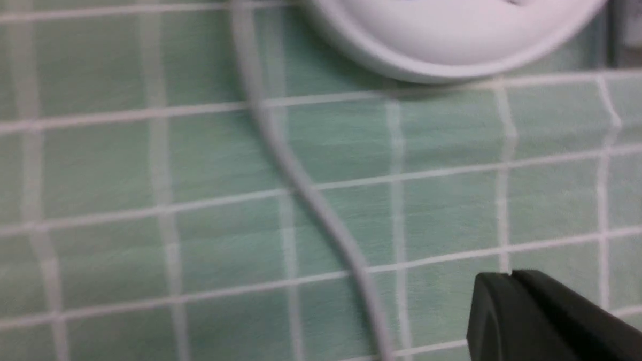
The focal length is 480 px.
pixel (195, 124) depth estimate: 0.201 metres
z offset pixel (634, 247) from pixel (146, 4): 0.037 metres
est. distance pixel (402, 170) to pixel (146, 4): 0.125 metres
